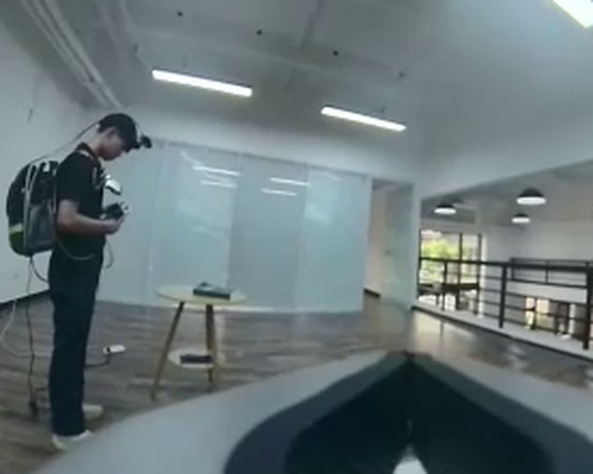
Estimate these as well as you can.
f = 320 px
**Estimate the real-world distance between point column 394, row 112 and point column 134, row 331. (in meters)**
4.539 m.

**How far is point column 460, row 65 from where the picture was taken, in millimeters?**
3375 mm.

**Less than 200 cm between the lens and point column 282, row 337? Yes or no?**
No.

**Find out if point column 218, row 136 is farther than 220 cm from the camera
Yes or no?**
Yes.

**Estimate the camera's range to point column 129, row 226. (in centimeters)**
429.3 cm.

